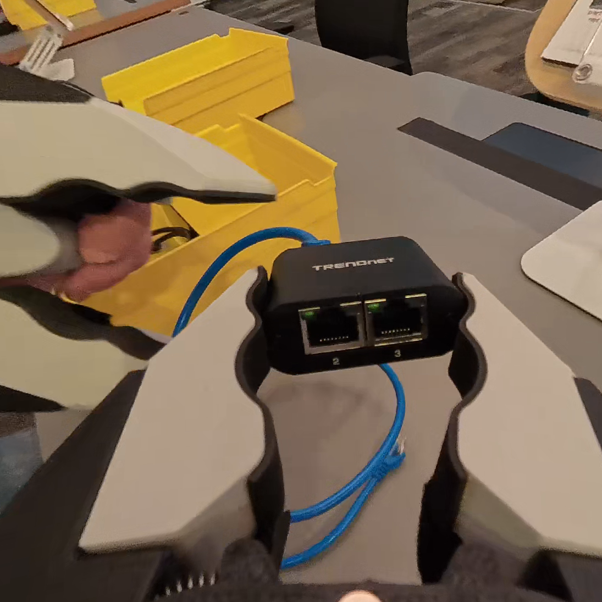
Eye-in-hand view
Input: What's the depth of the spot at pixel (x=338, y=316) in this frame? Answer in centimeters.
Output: Looks like 11.3 centimeters.
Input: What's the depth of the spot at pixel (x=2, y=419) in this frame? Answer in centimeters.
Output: Looks like 147.4 centimeters.
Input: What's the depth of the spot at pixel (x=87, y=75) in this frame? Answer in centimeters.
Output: Looks like 130.8 centimeters.
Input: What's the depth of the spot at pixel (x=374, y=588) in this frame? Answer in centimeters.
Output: Looks like 5.1 centimeters.
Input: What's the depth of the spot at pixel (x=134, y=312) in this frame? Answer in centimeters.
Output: Looks like 41.5 centimeters.
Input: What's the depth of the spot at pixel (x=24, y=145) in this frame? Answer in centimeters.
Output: Looks like 14.0 centimeters.
